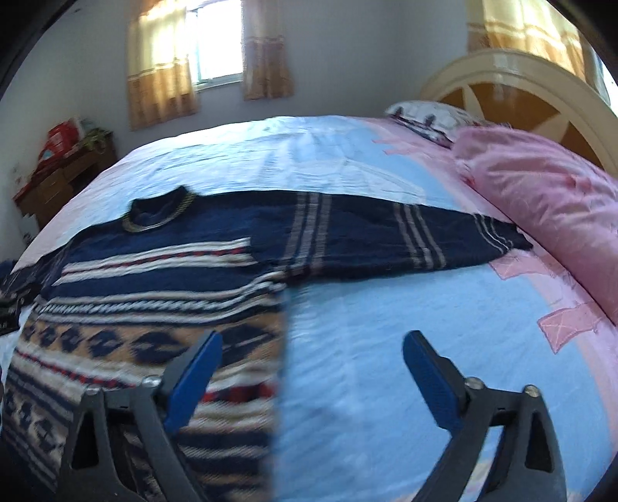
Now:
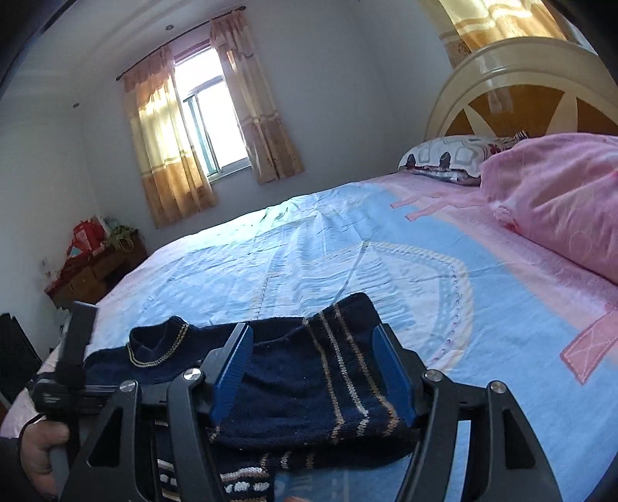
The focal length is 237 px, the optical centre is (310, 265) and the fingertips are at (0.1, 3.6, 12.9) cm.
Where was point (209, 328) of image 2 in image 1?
[215, 195]
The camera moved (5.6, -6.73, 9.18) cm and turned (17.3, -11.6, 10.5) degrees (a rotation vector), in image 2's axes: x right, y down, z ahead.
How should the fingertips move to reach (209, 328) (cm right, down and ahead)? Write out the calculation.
Match in image 1: (215, 195)
Lens distortion: small
Without the rotation = (215, 195) rotated by (-17.3, 11.6, -10.5) degrees = (265, 283)
Shift in x = 265 - 209 = 56 px
Pixels from centre = 265 - 310 = -45 px
Depth = (focal length · move right - pixels from centre · move ahead) / shift = (237 · 5.6 - (-45) · 9.18) / 56 = (1327.2 - (-413.1)) / 56 = 1740.3 / 56 = 31.1 cm
Right of the camera ≈ -14.7 cm
Down from the camera ≈ 9.1 cm
Offset = (right, down, depth) - fingertips = (-14.7, 9.1, 31.1) - (0.1, 3.6, 12.9) = (-14.8, 5.5, 18.2) cm
Between the fingers? no
